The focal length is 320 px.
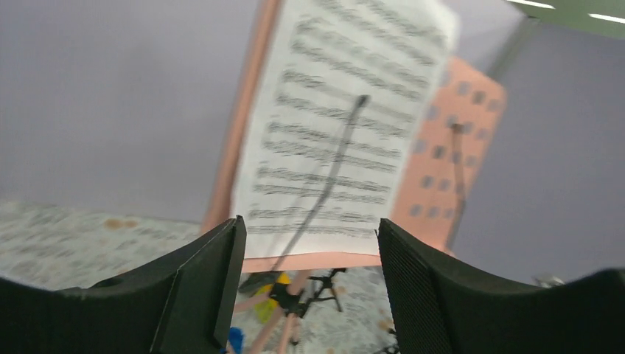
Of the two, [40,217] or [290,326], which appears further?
[40,217]

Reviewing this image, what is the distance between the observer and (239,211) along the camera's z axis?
28.6 centimetres

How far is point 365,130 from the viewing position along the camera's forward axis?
13.30 inches

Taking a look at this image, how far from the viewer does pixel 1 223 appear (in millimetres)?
684

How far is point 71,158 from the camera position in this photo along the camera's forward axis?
2.385 feet

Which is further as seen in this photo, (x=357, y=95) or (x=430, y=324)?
(x=357, y=95)

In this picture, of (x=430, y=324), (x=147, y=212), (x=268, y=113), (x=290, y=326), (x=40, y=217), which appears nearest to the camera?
(x=430, y=324)

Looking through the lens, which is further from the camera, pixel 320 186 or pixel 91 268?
pixel 91 268

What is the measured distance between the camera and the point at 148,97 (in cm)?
70.6

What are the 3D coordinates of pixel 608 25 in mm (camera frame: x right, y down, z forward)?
(692, -364, 740)

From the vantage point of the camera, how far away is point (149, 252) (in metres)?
0.79

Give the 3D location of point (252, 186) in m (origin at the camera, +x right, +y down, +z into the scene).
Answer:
(-0.056, 0.006, 0.286)

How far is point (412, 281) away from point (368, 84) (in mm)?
258

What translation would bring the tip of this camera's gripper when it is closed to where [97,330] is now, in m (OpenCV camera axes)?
(-0.034, 0.006, -0.097)

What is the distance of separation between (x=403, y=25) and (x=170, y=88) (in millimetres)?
574

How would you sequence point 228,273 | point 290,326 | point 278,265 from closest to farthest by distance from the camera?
1. point 228,273
2. point 278,265
3. point 290,326

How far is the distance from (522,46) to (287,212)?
3.158ft

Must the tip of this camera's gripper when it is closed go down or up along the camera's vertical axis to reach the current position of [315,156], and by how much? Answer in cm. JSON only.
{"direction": "up", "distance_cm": 4.2}

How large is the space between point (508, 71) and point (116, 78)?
1.05 m

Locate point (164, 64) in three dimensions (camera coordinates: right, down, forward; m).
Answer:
(-0.322, -0.250, 0.678)

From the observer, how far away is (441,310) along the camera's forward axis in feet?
0.24

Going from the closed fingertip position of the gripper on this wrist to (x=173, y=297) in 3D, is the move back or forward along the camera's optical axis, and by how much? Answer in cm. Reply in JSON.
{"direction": "back", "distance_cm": 7.6}

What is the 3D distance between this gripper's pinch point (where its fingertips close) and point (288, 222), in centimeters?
17.6

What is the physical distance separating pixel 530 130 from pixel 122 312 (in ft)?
3.48

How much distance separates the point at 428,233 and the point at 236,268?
408 millimetres

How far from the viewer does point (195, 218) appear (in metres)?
0.95

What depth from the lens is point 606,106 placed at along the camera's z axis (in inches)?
29.51
